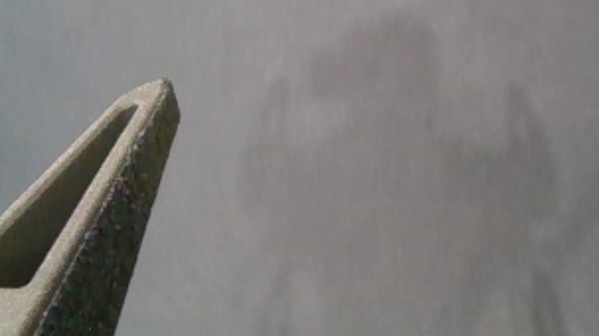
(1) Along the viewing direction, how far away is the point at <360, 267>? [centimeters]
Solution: 26.3 cm
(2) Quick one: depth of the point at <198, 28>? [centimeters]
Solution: 30.2 cm
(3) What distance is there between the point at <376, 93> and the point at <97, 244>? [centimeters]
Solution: 20.4 cm
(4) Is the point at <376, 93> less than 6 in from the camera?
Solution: No
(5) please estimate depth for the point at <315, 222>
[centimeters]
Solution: 27.1 cm
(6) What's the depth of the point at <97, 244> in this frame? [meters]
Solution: 0.092 m
